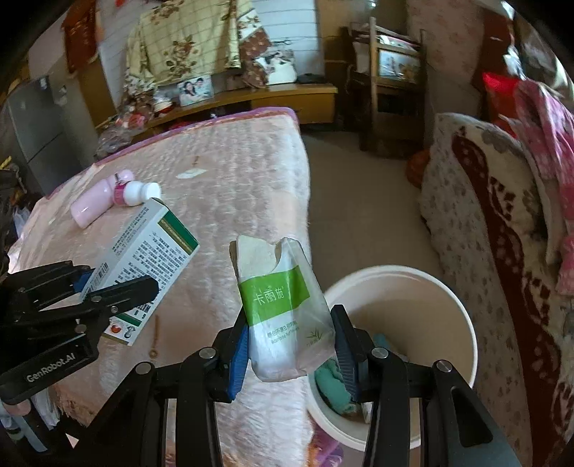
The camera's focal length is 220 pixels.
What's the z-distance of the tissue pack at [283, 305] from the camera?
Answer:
4.2 inches
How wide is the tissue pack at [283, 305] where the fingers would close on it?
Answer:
1.6 inches
